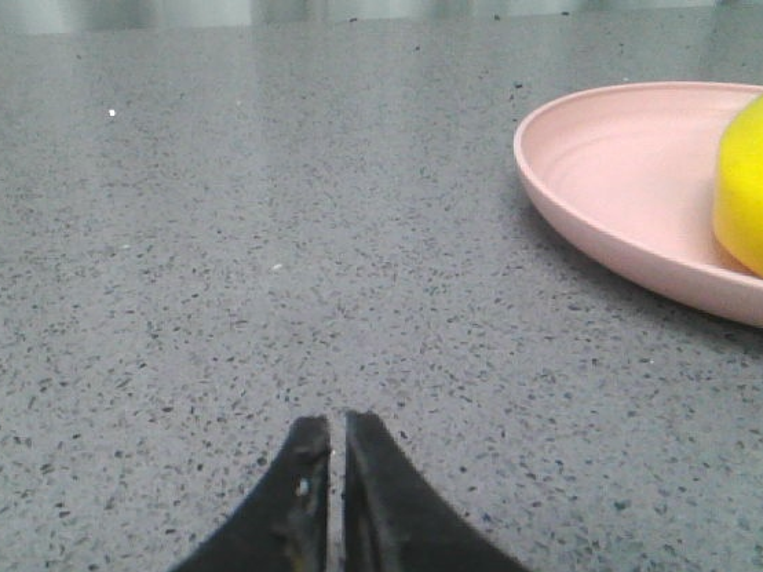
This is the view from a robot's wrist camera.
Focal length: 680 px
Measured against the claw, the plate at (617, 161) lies right.
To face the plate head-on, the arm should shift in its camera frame up.
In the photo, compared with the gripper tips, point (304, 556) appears lower.
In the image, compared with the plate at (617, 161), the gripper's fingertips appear lower.
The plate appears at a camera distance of 30 cm.
